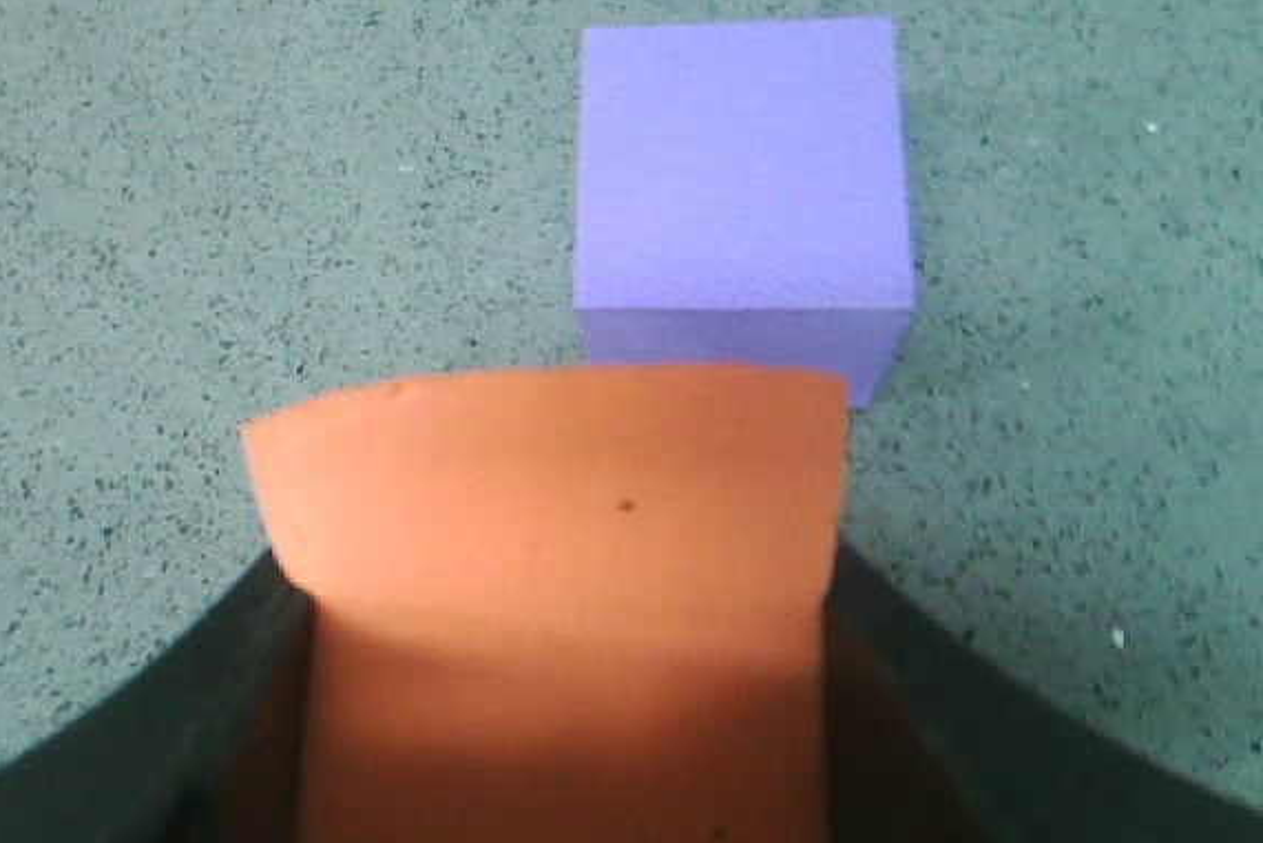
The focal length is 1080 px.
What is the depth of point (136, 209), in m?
0.287
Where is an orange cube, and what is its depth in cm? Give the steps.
Position in the image: (558, 600)
Edge pixels: (315, 648), (821, 648)
Apparent span = 821 - 315 = 506 px
Actual span ≈ 4.6 cm
Distance = focal length * actual span / apparent span = 1080 * 4.6 / 506 = 9.8 cm
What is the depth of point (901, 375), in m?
0.246
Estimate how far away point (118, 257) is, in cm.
28.2
